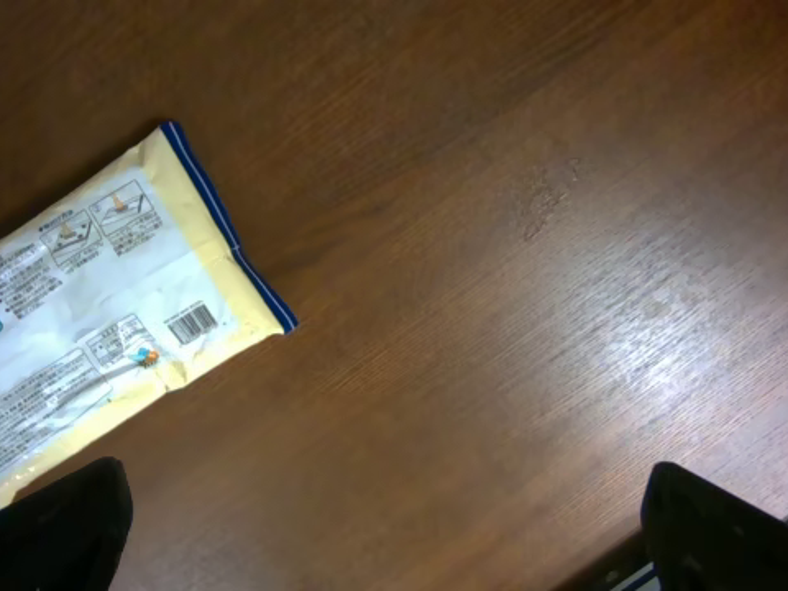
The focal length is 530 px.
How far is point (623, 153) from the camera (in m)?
0.338
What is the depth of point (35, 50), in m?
0.299
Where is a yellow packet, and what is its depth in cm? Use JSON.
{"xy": [63, 330], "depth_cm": 30.0}
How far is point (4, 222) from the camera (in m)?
0.317
